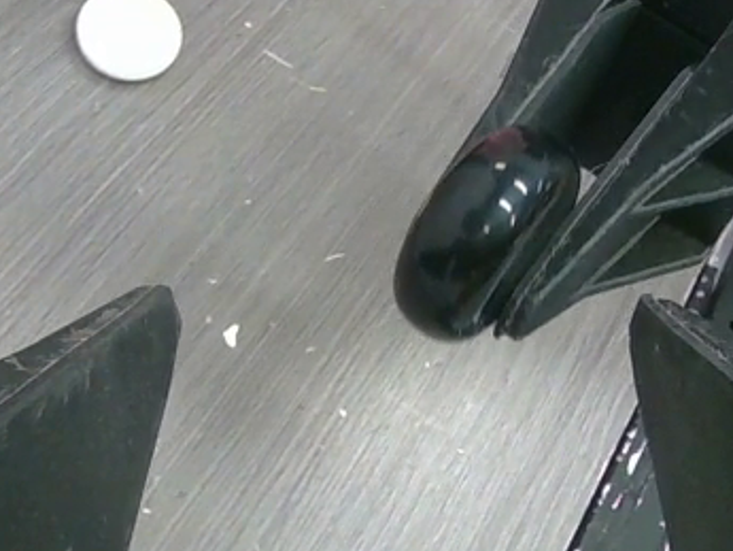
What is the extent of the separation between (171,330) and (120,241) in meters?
0.254

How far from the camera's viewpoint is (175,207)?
1.322ft

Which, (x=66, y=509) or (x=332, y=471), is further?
(x=332, y=471)

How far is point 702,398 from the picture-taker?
114 mm

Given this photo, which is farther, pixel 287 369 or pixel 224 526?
pixel 287 369

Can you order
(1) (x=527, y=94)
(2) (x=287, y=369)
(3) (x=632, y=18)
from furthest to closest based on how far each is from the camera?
(2) (x=287, y=369), (3) (x=632, y=18), (1) (x=527, y=94)

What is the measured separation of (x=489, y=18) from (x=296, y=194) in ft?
0.579

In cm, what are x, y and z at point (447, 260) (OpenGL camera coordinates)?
(1.6, 0.3, -16.0)

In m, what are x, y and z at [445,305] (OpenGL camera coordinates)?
(0.016, -0.006, -0.164)

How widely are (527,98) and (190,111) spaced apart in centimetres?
27.3

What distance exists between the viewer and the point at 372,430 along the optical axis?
1.307ft

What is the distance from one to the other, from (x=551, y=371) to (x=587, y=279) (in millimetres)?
261

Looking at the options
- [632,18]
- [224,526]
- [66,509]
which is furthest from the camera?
[224,526]

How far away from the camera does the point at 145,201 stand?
0.400 meters

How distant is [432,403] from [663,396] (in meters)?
0.284

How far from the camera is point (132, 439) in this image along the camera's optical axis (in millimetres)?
130

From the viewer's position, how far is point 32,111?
397 millimetres

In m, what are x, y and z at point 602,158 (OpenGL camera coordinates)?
(0.067, 0.033, -0.231)

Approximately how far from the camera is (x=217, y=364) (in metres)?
0.386

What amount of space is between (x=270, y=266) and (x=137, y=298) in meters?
0.271

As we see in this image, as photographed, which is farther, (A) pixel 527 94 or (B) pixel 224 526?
(B) pixel 224 526

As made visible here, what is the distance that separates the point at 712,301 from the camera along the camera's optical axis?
0.472m

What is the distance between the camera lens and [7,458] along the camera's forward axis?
9.2 cm
